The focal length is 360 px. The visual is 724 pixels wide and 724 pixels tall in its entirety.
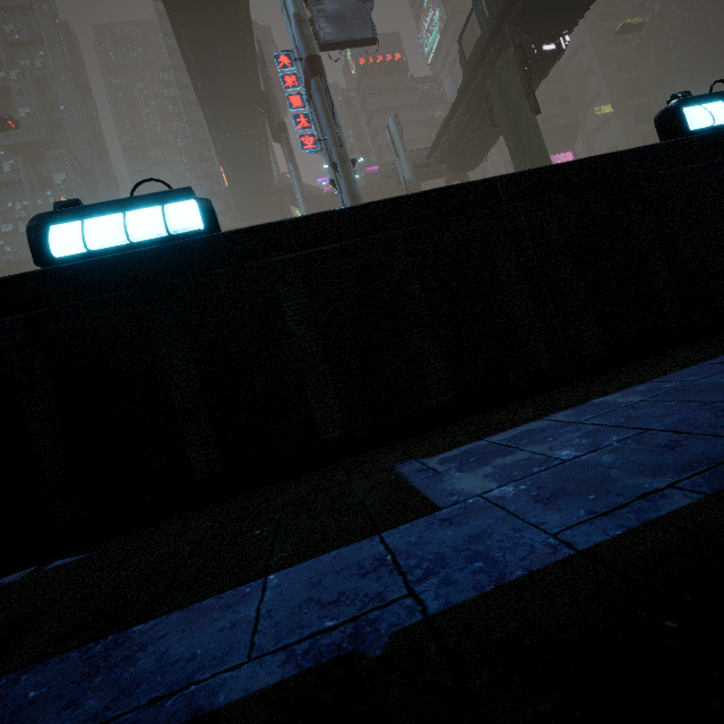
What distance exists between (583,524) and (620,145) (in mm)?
106345

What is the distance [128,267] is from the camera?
2746mm

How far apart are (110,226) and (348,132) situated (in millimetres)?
67658

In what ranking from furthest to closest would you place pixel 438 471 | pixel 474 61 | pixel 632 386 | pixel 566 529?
pixel 474 61
pixel 632 386
pixel 438 471
pixel 566 529

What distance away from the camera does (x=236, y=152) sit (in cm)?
4084

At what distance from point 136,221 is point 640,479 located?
11.1ft

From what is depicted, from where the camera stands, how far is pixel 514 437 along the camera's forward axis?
2066 mm

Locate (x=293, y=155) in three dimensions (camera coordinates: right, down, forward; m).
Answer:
(-6.22, -18.77, 32.91)

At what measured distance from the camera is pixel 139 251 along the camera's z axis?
9.09 ft

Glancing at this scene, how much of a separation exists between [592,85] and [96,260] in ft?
362

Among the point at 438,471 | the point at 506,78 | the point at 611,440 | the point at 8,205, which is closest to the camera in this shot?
the point at 611,440

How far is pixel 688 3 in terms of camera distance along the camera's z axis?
7800 cm

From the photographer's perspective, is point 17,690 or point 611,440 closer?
point 17,690

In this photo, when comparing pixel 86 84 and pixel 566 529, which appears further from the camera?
pixel 86 84

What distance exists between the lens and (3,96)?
5494 cm

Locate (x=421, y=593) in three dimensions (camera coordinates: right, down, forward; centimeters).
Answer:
(15, 59, 92)

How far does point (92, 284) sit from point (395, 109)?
233 ft

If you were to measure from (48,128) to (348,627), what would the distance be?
265 ft

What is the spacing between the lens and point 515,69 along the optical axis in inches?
752

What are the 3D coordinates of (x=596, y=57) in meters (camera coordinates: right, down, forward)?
(51.59, -67.01, 79.56)

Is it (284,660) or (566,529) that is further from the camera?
(566,529)

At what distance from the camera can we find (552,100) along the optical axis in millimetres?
63219

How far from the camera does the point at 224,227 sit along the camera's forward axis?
5547cm
